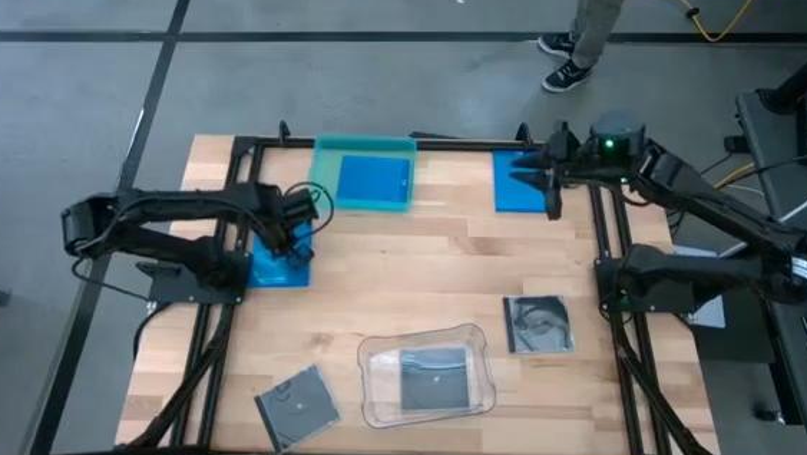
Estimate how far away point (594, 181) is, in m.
0.772
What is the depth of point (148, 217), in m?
0.704
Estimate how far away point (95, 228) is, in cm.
69.3
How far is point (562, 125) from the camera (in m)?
0.814
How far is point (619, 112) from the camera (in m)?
0.705
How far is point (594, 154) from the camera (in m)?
0.768
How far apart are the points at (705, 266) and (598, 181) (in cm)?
25.4
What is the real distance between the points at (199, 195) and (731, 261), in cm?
91.0
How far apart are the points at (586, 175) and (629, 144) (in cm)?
9.2
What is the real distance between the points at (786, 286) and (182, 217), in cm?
94.5
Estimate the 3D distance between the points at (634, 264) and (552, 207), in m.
0.283
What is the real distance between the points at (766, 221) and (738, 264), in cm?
12.4
